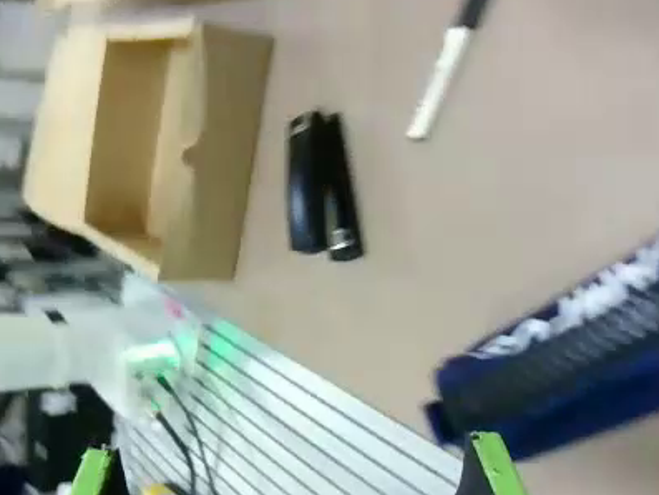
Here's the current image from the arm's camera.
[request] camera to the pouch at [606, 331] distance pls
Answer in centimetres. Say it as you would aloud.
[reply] twenty-six centimetres
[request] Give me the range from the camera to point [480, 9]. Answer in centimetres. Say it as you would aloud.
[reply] forty centimetres
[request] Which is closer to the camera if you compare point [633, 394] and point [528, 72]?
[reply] point [633, 394]
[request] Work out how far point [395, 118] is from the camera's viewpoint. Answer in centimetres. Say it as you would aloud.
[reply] forty-five centimetres
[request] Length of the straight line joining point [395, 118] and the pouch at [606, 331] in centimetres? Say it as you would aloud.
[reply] twenty-five centimetres
